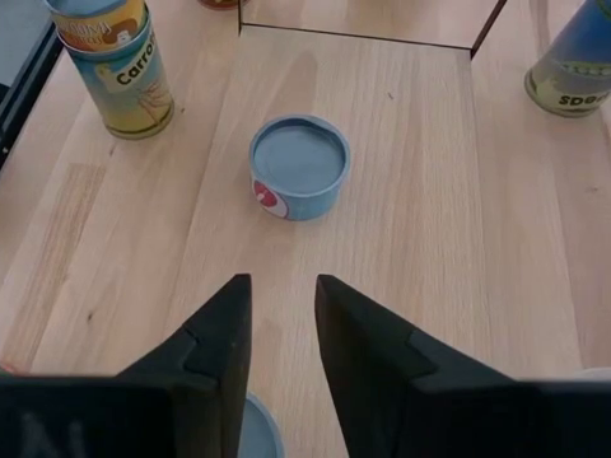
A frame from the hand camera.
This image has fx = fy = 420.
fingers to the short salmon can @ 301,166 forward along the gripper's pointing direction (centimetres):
17.3
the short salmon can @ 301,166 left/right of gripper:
right
